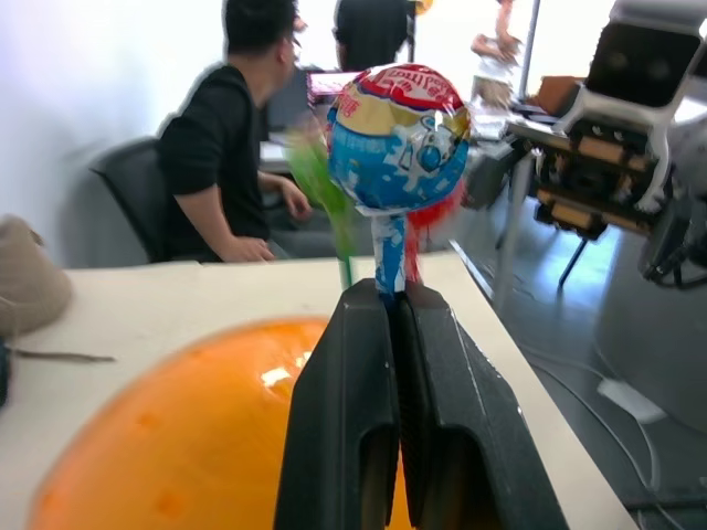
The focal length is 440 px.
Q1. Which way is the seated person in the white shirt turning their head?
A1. To the right, but the shirt is black.

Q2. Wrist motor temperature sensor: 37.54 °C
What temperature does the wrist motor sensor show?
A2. 37.54 °C

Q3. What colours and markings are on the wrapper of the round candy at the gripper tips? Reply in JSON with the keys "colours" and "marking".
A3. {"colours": ["red", "yellow", "blue", "white"], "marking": "printed cartoon-like design"}

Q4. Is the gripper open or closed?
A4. The gripper's jaws are closed together at the tips.

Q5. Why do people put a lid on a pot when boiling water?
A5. A lid keeps the heat in, so the water boils faster.

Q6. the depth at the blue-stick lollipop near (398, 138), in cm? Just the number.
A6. 8.8

